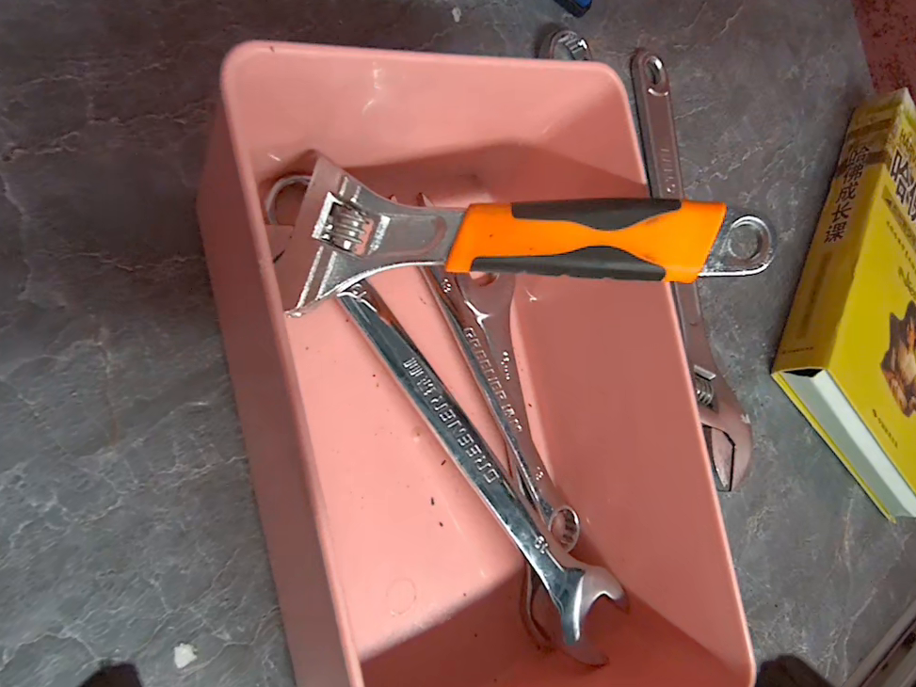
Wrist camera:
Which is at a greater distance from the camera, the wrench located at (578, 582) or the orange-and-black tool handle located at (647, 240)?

The wrench

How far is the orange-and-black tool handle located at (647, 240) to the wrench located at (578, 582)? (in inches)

Approximately 5.4 inches

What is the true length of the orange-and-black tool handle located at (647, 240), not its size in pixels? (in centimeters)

Approximately 9.4 centimeters

